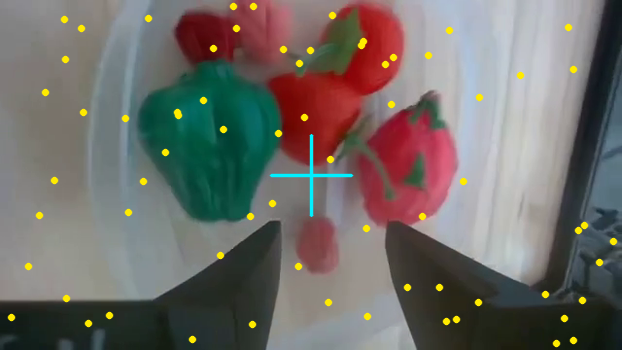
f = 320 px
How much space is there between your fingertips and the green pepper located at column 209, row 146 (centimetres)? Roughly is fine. 5 centimeters
